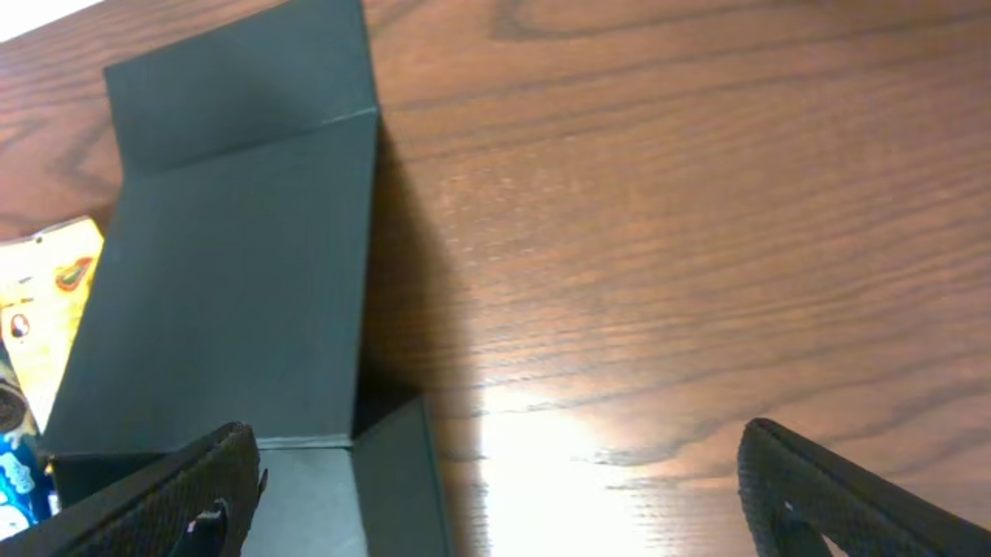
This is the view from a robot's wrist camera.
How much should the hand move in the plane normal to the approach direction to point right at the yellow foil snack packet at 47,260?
0.309m left, then 0.062m down
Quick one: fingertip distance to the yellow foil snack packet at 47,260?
0.399m
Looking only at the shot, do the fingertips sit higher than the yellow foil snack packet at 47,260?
no
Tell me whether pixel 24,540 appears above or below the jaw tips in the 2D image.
below
